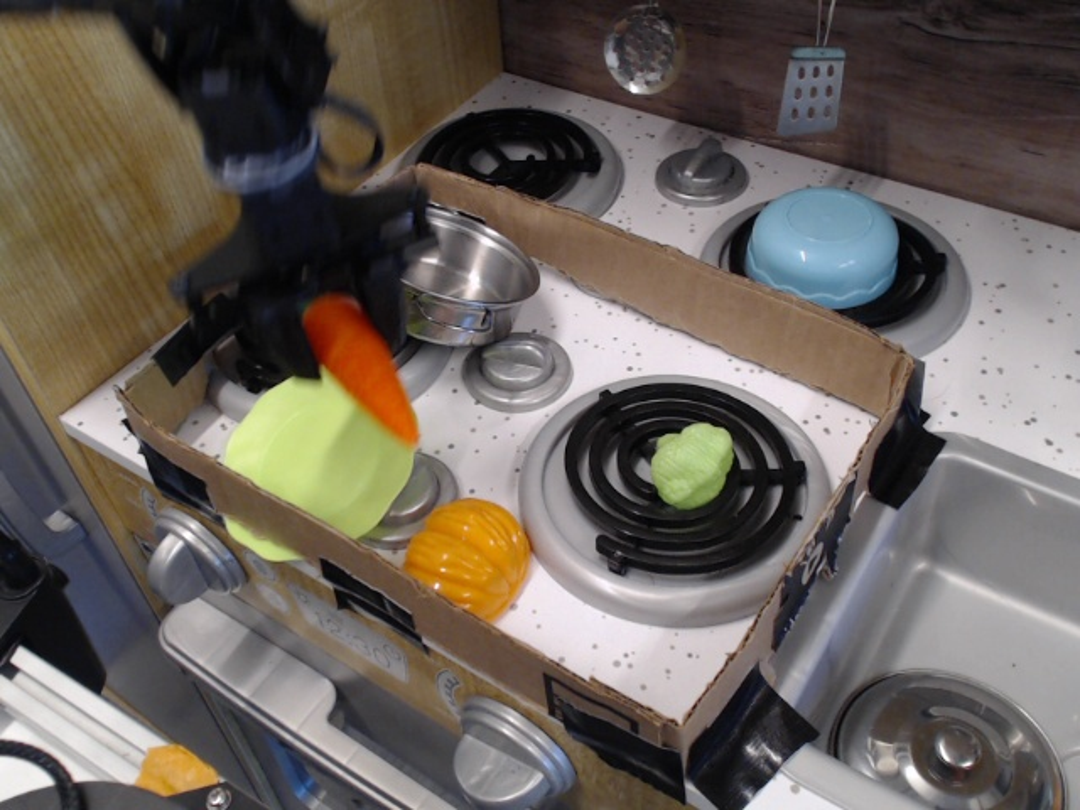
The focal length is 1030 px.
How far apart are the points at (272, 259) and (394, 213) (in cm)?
4.9
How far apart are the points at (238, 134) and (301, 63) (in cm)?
3.1
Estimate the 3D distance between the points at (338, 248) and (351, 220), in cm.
1.4
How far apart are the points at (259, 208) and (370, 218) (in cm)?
4.7
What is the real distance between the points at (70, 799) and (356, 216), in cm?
21.8
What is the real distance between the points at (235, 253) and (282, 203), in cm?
4.0
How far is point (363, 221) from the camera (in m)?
0.387
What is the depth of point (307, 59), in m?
0.330
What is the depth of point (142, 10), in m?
0.275
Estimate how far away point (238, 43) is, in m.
0.327
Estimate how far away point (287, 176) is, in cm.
33.9
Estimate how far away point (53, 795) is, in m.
0.272
